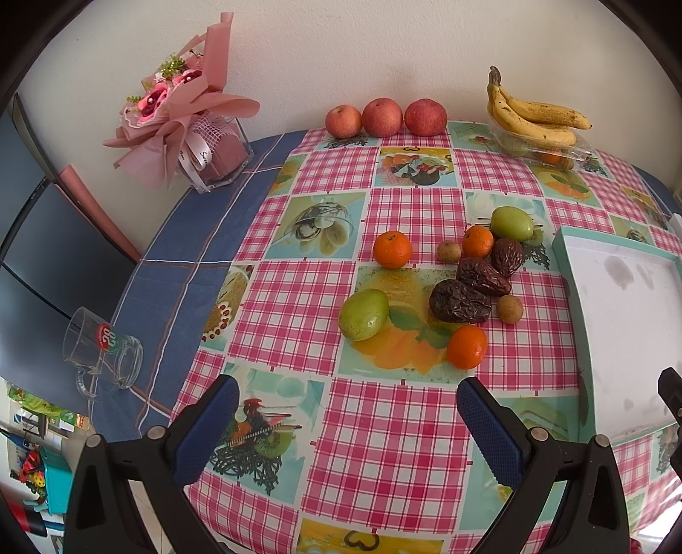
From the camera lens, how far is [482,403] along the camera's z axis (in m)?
0.081

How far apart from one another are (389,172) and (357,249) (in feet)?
0.473

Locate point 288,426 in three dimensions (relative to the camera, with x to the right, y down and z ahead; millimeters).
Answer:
(-49, 110, 206)

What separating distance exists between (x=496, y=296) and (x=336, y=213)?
0.216m

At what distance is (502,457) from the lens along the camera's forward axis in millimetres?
62

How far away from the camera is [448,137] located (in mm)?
377

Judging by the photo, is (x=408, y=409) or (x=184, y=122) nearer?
(x=408, y=409)

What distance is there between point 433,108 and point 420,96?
89 mm

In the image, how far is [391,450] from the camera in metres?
0.180

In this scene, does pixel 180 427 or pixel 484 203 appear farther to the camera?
pixel 484 203

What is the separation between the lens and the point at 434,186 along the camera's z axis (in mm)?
309

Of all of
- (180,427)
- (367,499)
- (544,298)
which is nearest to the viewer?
(180,427)

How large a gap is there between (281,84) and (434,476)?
679 mm

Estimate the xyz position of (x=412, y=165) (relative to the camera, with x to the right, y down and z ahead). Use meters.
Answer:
(0.099, -0.197, 0.338)

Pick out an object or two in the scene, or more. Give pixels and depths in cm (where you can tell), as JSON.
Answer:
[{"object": "wrapped bouquet", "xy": [183, 111], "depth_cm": 25.2}, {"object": "glass mug", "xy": [102, 354]}, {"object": "worktop", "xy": [273, 298], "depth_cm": 28.1}, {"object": "green fruit", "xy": [363, 314], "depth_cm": 21.3}]

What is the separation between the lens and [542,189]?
0.874ft

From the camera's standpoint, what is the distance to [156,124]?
26.2 centimetres

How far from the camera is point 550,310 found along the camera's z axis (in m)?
0.201
